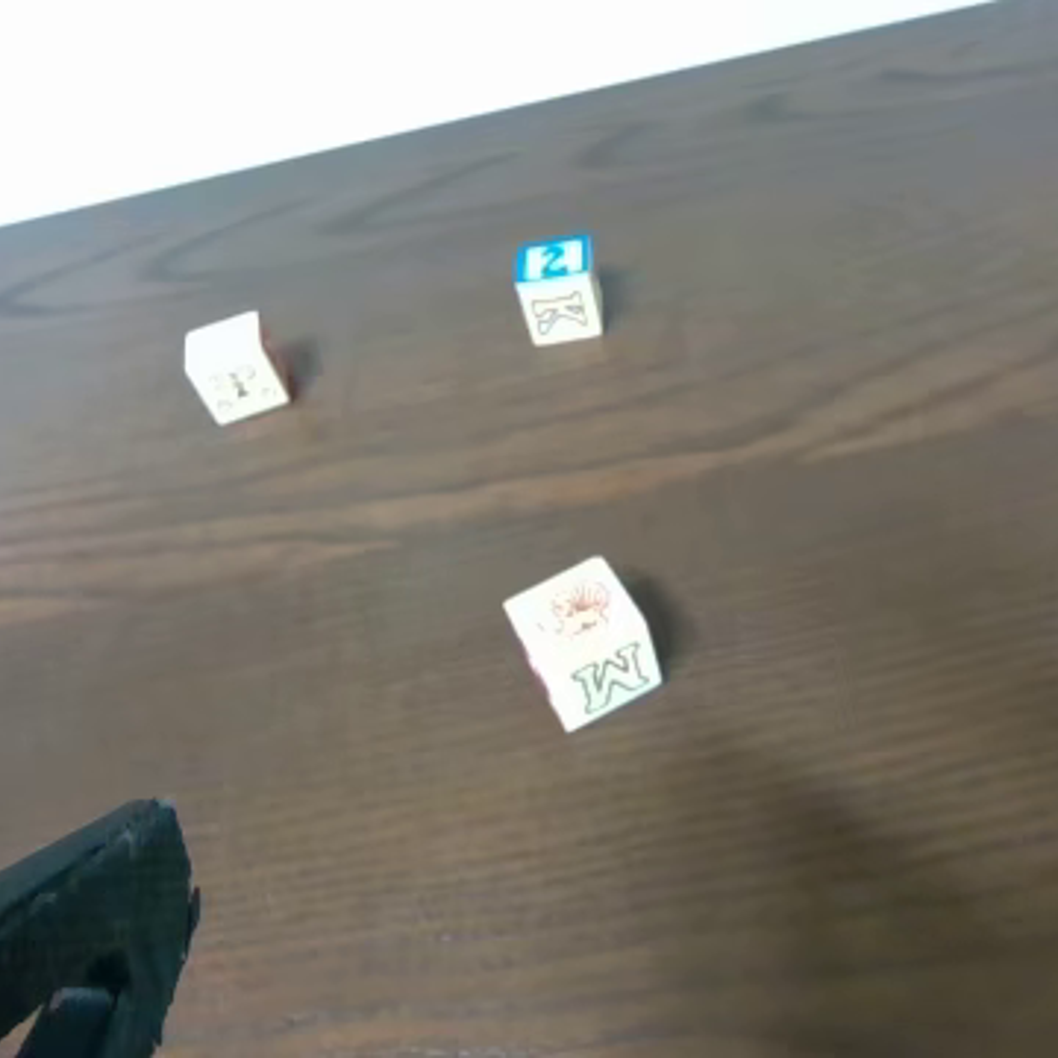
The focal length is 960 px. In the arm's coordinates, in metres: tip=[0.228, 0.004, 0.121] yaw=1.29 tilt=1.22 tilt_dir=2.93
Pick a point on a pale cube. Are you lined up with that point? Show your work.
Pale cube: at (583, 633)
Spot straight below the gripper: below the picture
Offset right in the picture: about -0.035 m
Offset up in the picture: about 0.116 m
Picture right, in the arm's axes = (cos(yaw), sin(yaw)) = (cos(1.29), sin(1.29)) = (0.277, 0.961)
Picture up, in the arm's axes = (-sin(yaw), cos(yaw)) = (-0.961, 0.277)
Move = offset right * picture right + offset up * picture up = -0.035 * (0.277, 0.961) + 0.116 * (-0.961, 0.277) = (-0.121, -0.002) m
Goal = tip + move = (0.228, 0.004) + (-0.121, -0.002) = (0.107, 0.002) m
Distance to move = sqrt((-0.121)^2 + (-0.002)^2) = 0.121 m
Lined up (within 0.02 m)? 0.121 >= 0.02, so no
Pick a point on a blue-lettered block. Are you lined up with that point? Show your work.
Blue-lettered block: at (559, 283)
Spot straight below the gripper: below the picture
Offset right in the picture: about -0.051 m
Offset up in the picture: about 0.286 m
Picture right, in the arm's axes = (cos(yaw), sin(yaw)) = (cos(1.29), sin(1.29)) = (0.277, 0.961)
Picture up, in the arm's axes = (-sin(yaw), cos(yaw)) = (-0.961, 0.277)
Move = offset right * picture right + offset up * picture up = -0.051 * (0.277, 0.961) + 0.286 * (-0.961, 0.277) = (-0.289, 0.030) m
Goal = tip + move = (0.228, 0.004) + (-0.289, 0.030) = (-0.061, 0.034) m
Distance to move = sqrt((-0.289)^2 + 0.030^2) = 0.291 m
Lined up (within 0.02 m)? 0.291 >= 0.02, so no
